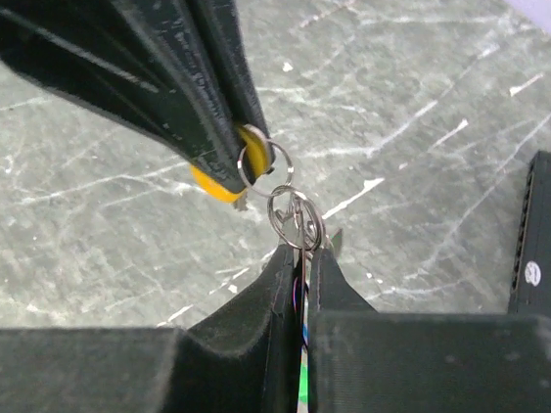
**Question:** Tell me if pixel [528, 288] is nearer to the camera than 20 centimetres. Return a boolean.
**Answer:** False

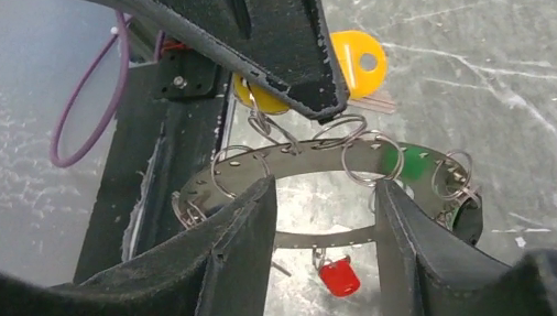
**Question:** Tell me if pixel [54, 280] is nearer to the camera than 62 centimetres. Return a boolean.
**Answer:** True

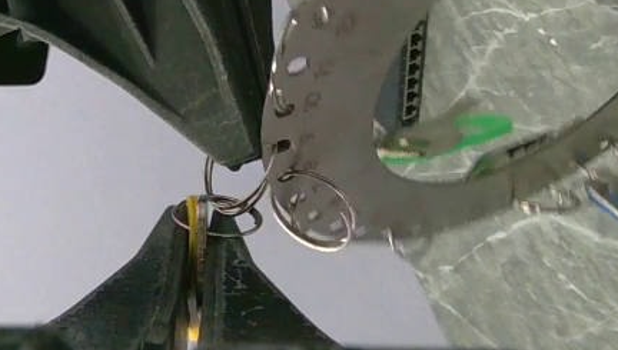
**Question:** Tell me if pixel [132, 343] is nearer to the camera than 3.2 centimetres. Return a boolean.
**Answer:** False

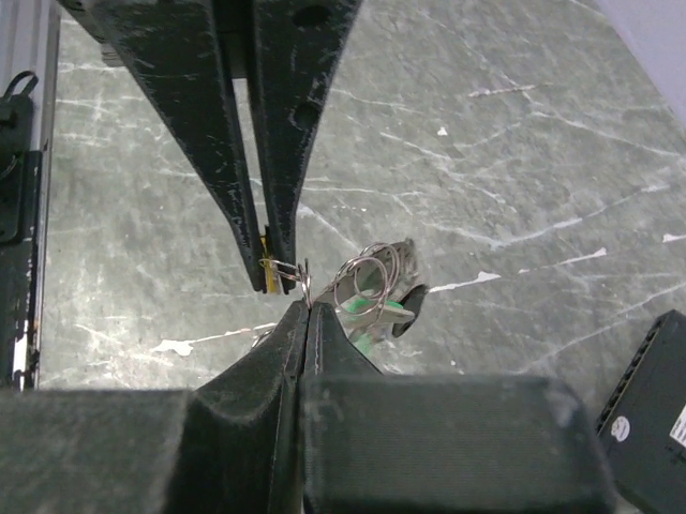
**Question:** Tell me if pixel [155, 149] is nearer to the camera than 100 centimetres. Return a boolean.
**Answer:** True

